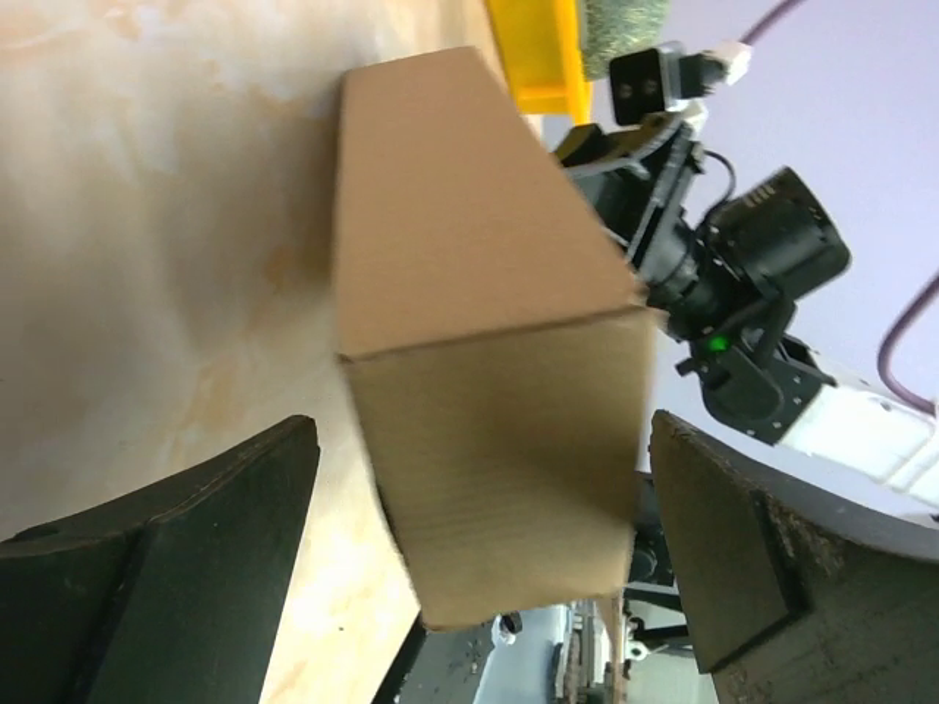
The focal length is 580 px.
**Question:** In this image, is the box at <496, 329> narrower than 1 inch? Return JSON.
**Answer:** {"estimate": false}

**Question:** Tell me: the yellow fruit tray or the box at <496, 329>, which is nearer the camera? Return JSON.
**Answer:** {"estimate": "box"}

